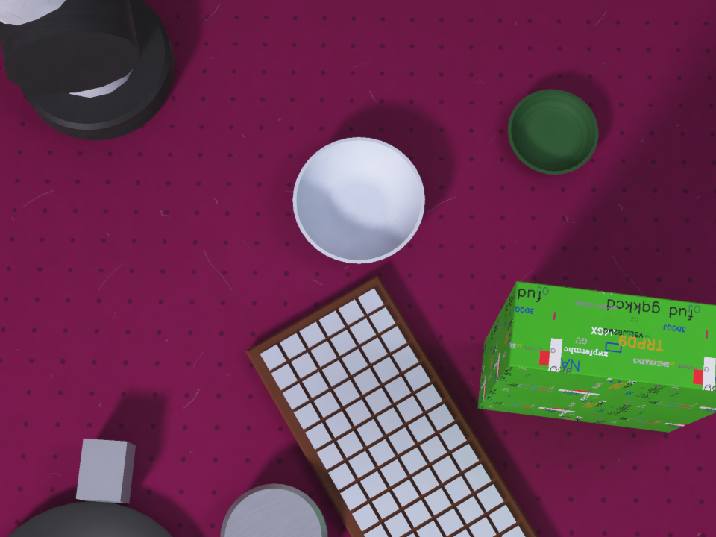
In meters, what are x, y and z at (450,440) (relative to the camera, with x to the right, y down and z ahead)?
(0.076, 0.141, 0.952)

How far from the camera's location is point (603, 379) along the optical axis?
763 millimetres

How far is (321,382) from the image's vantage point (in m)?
0.965

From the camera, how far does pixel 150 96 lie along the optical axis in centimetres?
101.0

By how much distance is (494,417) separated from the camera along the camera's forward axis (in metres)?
0.973

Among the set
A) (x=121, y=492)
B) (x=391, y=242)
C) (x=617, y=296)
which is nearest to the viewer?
(x=617, y=296)

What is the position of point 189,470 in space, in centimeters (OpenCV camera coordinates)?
(-14.0, 16.8, 96.5)

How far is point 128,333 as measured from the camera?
3.260 ft

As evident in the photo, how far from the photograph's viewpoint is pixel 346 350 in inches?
38.23

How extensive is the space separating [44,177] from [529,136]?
43.2cm

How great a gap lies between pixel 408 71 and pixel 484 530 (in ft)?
1.344

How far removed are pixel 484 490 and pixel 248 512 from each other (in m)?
0.191

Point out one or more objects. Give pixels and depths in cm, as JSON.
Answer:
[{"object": "keyboard", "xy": [383, 424], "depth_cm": 95.6}, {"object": "block", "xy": [106, 470], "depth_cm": 93.0}]

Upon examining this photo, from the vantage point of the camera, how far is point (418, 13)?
1.064 meters

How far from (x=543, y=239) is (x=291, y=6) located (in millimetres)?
315

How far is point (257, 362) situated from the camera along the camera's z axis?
972 mm

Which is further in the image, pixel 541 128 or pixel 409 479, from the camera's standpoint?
pixel 541 128

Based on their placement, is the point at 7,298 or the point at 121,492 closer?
the point at 121,492
